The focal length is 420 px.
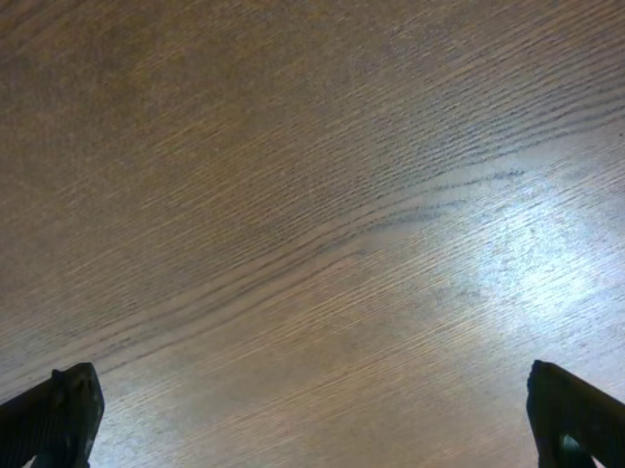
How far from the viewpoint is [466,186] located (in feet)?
0.760

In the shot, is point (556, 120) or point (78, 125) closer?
point (78, 125)

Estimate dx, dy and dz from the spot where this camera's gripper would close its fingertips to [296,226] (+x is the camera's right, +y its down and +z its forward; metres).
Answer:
(-0.007, -0.038, 0.137)

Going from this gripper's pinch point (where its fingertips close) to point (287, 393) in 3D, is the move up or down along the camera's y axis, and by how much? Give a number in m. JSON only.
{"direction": "down", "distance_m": 0.069}

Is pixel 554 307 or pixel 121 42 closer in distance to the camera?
pixel 121 42

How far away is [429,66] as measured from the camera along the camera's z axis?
0.679ft

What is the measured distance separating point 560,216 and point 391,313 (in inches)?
4.42

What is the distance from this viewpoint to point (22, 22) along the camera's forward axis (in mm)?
185

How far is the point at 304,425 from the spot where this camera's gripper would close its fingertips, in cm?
21.2

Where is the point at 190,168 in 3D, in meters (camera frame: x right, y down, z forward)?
(-0.062, -0.034, 0.215)

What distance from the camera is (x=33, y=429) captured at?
72 mm

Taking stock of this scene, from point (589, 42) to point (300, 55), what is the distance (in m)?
0.144

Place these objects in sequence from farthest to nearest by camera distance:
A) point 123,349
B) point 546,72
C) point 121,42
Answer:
point 123,349 → point 546,72 → point 121,42

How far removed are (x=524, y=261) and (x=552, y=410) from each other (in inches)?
7.26

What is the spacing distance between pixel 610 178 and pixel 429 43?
13.1 cm

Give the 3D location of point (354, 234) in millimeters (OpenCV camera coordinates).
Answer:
(23, 0, 236)

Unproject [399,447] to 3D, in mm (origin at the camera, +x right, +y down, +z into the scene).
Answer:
(61, 152, 300)

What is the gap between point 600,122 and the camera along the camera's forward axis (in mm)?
225

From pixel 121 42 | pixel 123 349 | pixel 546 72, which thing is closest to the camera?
pixel 121 42

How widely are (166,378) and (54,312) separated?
76 millimetres

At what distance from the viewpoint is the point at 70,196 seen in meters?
0.215

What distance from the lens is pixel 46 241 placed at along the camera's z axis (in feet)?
0.729

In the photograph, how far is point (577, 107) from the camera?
0.221m

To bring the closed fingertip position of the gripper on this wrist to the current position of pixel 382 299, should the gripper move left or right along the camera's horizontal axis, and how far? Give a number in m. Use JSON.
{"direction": "right", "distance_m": 0.043}

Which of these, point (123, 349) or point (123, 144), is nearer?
point (123, 144)

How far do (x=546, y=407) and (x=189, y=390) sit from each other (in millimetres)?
228

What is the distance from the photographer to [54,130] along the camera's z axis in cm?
20.3
